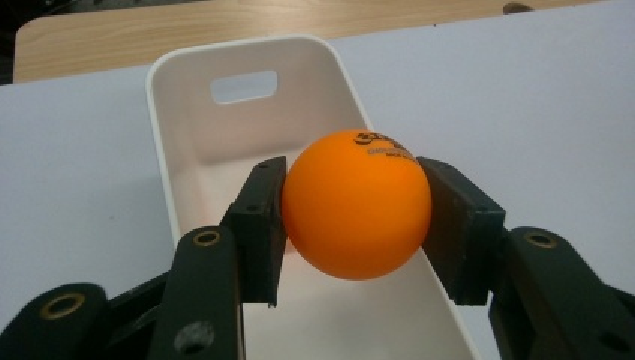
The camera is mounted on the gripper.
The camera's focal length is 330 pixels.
* **the orange ball @ (357, 204) distance from the spot at (595, 126) (centimetres):** 35.1
* **the spot at (322, 308) distance from the open white bin @ (169, 186) (centimetres):** 12.8
* **the spot at (313, 285) distance from the spot at (488, 177) (centimetres):** 17.2
* **the spot at (321, 105) distance from the spot at (286, 269) (centimetres):** 10.9
* **greater camera distance (the open white bin @ (169, 186), the spot at (286, 269)):** spot at (286, 269)
